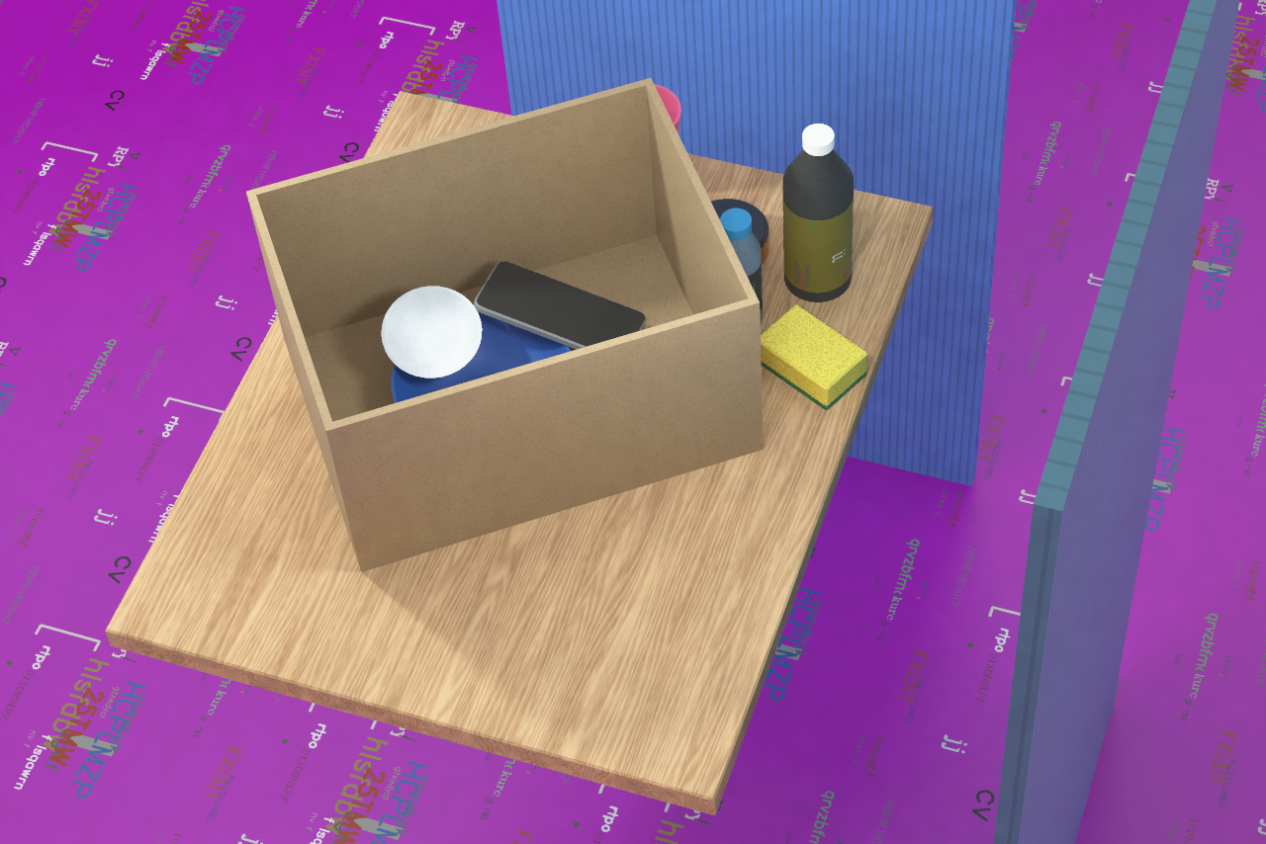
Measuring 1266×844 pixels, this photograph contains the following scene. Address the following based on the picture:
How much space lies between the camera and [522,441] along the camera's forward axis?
2350 mm

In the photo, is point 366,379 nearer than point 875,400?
Yes

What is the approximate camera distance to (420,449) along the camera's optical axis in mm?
2310

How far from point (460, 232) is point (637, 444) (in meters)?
0.30

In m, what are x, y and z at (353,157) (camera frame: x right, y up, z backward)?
(-0.424, 0.401, -3.936)

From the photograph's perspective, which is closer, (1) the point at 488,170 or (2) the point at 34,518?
(1) the point at 488,170

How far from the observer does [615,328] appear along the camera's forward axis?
2524mm

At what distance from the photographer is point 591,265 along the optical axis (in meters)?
2.63

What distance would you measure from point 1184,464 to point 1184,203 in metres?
1.32

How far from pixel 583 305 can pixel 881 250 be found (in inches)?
12.55

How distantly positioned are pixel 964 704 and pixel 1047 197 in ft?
2.88

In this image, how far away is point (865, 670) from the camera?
3.34 metres

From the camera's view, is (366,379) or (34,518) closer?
(366,379)

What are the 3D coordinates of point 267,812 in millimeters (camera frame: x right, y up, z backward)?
(-459, -492, -3263)

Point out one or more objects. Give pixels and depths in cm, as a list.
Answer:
- bowl (431, 331): 252.1 cm
- sponge (812, 357): 250.3 cm

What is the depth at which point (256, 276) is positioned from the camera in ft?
12.48

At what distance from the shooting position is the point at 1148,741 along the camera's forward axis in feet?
10.68

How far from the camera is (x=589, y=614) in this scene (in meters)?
2.38
